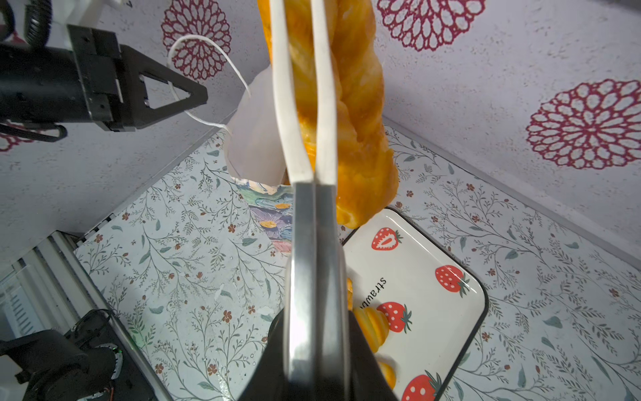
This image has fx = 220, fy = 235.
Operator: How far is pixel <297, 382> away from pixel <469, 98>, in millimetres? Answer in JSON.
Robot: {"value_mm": 598}
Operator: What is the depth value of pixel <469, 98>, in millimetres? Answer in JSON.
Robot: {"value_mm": 488}
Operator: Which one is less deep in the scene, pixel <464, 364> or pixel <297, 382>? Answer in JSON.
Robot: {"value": "pixel <297, 382>"}
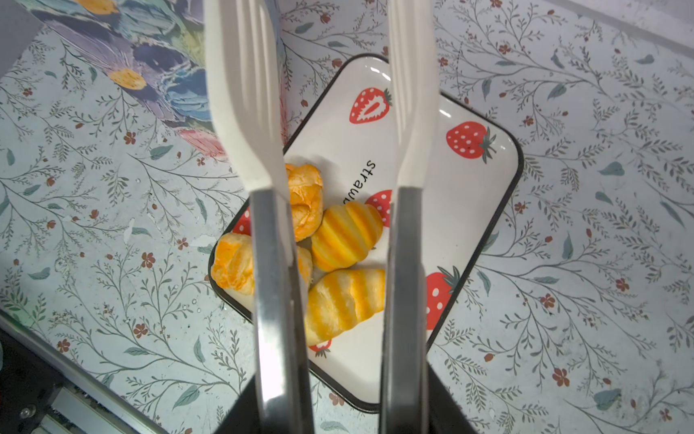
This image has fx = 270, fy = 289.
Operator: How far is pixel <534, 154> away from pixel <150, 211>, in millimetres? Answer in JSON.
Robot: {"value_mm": 509}
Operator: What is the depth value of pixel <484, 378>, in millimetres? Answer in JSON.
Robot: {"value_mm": 314}
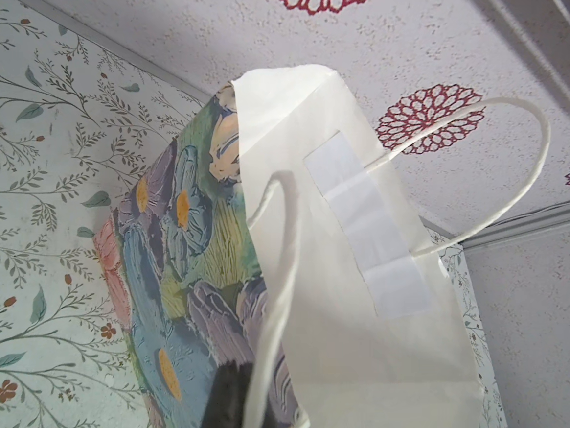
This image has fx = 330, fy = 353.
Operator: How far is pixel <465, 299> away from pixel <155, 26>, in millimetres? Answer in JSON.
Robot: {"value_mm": 867}
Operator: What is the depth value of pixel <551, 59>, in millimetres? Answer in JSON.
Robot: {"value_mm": 524}
